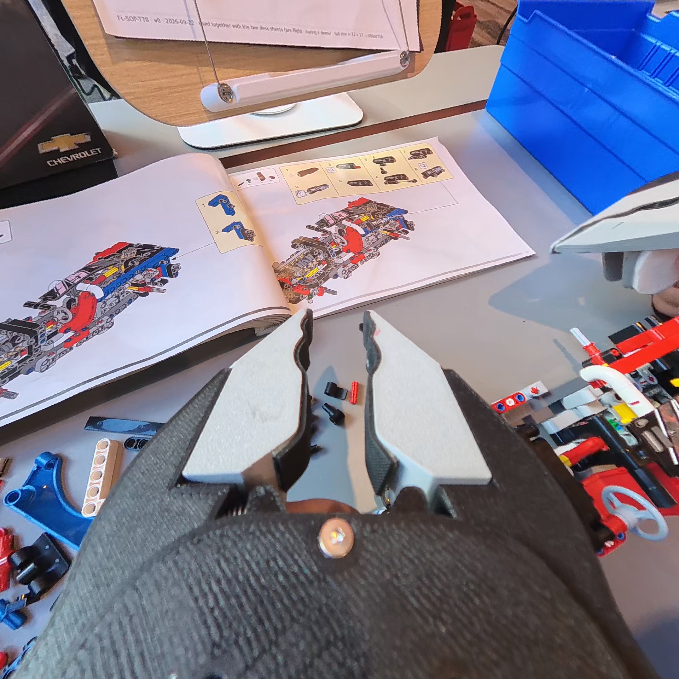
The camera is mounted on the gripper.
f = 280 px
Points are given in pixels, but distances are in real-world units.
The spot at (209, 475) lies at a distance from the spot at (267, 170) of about 31.6 centimeters.
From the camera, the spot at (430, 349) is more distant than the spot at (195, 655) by 18.2 centimeters.
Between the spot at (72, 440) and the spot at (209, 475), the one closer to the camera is the spot at (209, 475).
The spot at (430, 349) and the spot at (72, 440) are 24.2 centimeters apart.
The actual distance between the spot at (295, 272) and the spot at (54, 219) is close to 20.0 centimeters.
